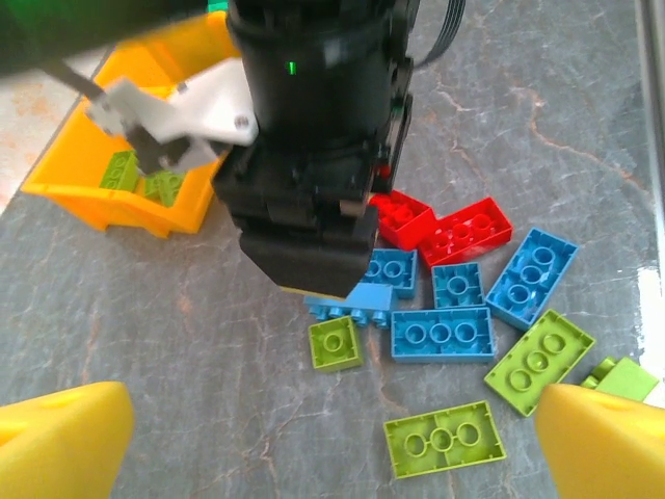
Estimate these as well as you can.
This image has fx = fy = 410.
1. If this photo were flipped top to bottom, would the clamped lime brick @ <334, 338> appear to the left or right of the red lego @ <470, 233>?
left
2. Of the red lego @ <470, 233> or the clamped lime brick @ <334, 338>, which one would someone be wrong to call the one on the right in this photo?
the clamped lime brick
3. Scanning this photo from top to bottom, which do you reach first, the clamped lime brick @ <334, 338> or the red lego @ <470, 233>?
the red lego
